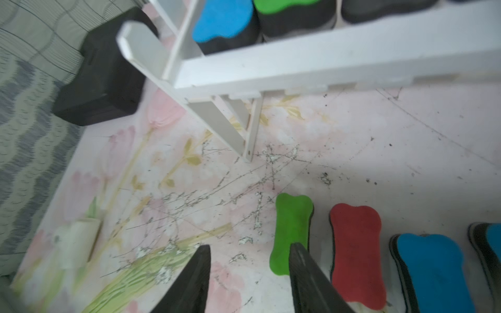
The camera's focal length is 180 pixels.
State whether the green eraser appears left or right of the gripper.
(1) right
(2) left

1

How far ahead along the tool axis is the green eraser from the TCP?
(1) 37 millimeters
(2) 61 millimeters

2

